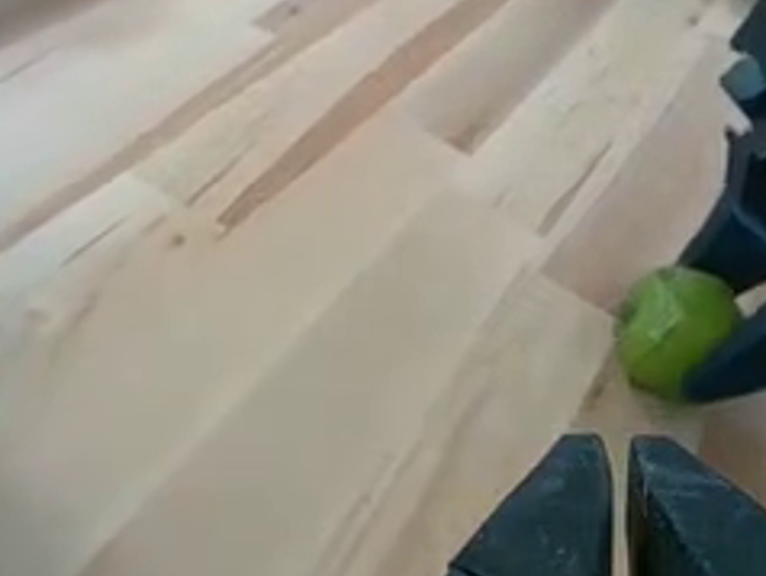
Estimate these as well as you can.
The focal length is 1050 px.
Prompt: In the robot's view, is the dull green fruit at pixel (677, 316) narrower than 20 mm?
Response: no

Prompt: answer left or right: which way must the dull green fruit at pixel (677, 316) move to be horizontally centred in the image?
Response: left

